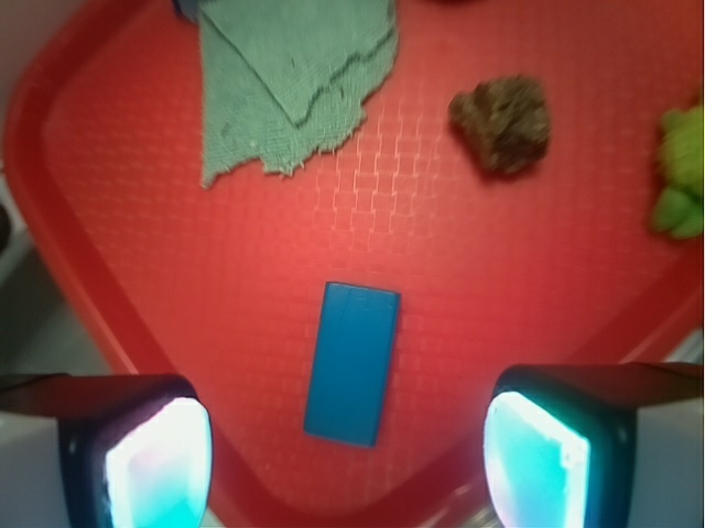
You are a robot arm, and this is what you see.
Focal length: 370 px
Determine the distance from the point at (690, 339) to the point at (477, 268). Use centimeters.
9.4
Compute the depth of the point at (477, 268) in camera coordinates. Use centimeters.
15.4
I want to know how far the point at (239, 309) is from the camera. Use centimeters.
17.2
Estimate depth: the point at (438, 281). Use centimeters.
15.7
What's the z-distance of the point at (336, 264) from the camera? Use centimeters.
16.4
